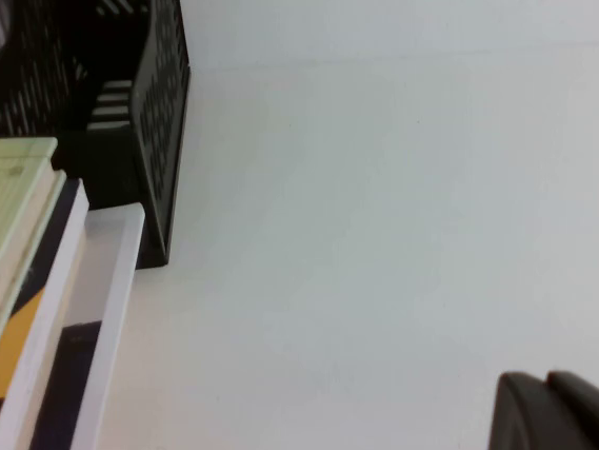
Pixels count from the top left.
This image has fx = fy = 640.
Query: Find the depth of point (x=432, y=275).
[A] 36.2cm [B] 72.1cm
Result: A
Query: What is the depth value of point (x=164, y=74)?
[A] 43.3cm [B] 25.6cm [C] 8.9cm [D] 15.1cm
Result: A
Query: quick check: the stand located at (x=158, y=118) or point (x=237, y=18) closer to cam?
[A] the stand located at (x=158, y=118) [B] point (x=237, y=18)
Result: A
